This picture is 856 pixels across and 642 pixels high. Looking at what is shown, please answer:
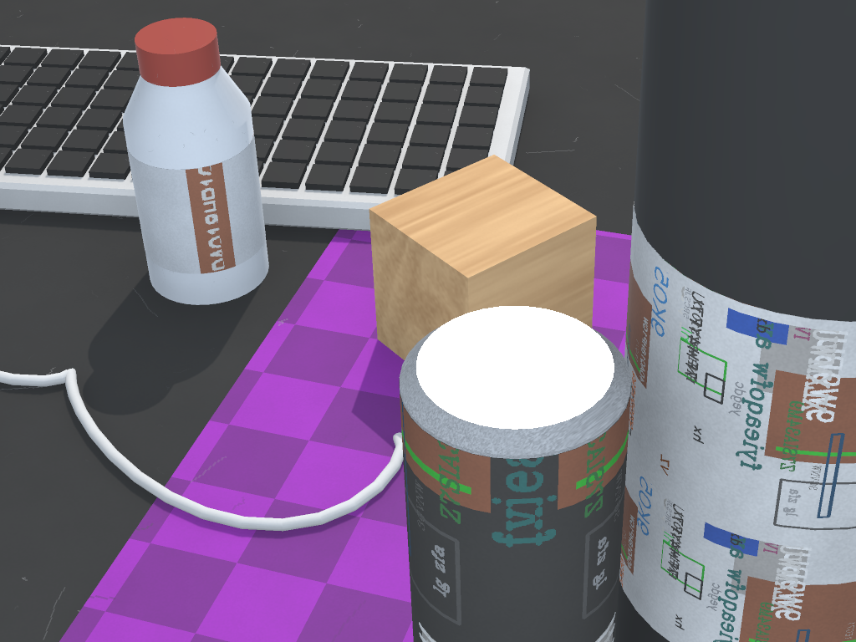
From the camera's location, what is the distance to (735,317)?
0.327 meters

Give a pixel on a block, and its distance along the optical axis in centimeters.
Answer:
[478, 252], 51.4 centimeters

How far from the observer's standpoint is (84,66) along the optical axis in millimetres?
726

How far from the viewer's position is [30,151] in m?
0.661

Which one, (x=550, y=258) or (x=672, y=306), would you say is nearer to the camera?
(x=672, y=306)

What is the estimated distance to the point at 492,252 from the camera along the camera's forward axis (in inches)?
20.20

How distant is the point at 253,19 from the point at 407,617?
0.432m

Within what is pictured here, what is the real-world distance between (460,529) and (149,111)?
268 mm

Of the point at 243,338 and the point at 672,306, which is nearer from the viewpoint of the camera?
the point at 672,306

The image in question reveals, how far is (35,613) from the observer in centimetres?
46.8

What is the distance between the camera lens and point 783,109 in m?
0.293

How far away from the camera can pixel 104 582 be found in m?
0.476

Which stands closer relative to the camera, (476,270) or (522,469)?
(522,469)

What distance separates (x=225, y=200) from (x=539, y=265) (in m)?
0.128

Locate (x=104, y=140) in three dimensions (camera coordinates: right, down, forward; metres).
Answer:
(-0.144, -0.081, 0.671)

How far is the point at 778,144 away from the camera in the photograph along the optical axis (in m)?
0.298

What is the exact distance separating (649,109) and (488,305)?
193 mm

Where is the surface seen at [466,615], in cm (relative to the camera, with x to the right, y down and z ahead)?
(0.9, 7.0, 35.9)
